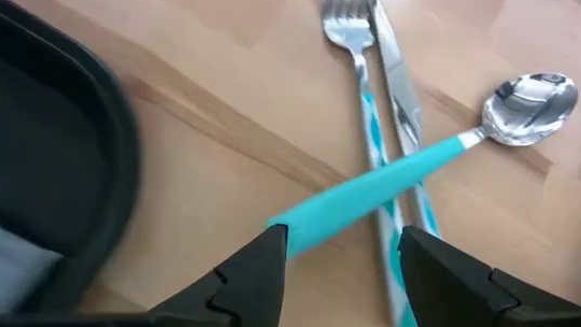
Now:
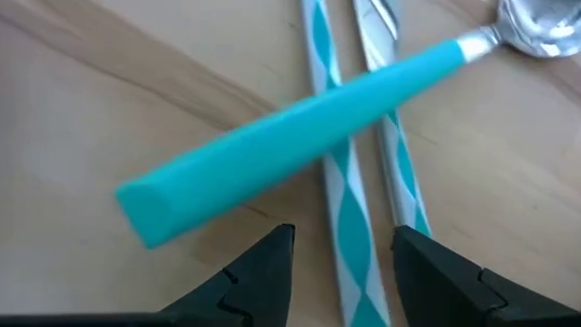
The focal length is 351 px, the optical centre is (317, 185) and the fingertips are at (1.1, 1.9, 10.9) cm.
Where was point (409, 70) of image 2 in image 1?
[431, 155]
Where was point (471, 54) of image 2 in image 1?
[468, 144]
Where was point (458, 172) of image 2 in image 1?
[464, 221]
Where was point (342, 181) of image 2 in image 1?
[392, 223]
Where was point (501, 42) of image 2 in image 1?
[486, 136]
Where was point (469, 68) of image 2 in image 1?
[467, 153]
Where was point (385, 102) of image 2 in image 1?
[419, 175]
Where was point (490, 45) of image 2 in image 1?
[479, 139]
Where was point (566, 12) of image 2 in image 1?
[523, 120]
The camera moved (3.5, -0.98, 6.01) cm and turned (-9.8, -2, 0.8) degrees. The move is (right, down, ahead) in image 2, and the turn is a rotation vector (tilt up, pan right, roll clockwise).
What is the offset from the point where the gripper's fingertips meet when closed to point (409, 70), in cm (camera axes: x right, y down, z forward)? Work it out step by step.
Match in image 1: (431, 155)
Lens distortion: small
With the camera's turn undone = (431, 155) rotated by (9.8, 2, -0.8) degrees = (448, 90)
Disparity in x = 448 - 409 = 39 px
Pixels from centre = 448 - 317 = 131 px
Depth = (focal length × move right - pixels from centre × move ahead) / disparity = (351 × 3.5 - 131 × 6.01) / 39 = (1228.5 - 787.31) / 39 = 441.19 / 39 = 11.3 cm
Right of the camera = (x - centre x) × depth / focal length = (409 - 317) × 11.3 / 351 = 3.0 cm
Down from the camera = (y - centre y) × depth / focal length = (70 - 185) × 11.3 / 351 = -3.7 cm
Offset = (right, down, depth) - fingertips = (3.0, -3.7, 11.3) - (1.1, 1.9, 10.9) = (1.9, -5.6, 0.4) cm
Between the fingers? no
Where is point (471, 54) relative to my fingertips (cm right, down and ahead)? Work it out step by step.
Match in image 1: (468, 144)
Lens distortion: small
With the camera's turn undone = (468, 144) rotated by (9.8, 2, -0.8) degrees = (488, 78)
Disparity in y = 78 - 54 = 24 px
Pixels from centre = 78 - 185 = -107 px
Depth = (focal length × move down - pixels from centre × move ahead) / disparity = (351 × (-0.98) - (-107) × 6.01) / 24 = (-343.98 - (-643.07)) / 24 = 299.09 / 24 = 12.5 cm
Right of the camera = (x - centre x) × depth / focal length = (471 - 317) × 12.5 / 351 = 5.5 cm
Down from the camera = (y - centre y) × depth / focal length = (54 - 185) × 12.5 / 351 = -4.7 cm
Offset = (right, down, depth) - fingertips = (5.5, -4.7, 12.5) - (1.1, 1.9, 10.9) = (4.4, -6.6, 1.6) cm
Between the fingers? no
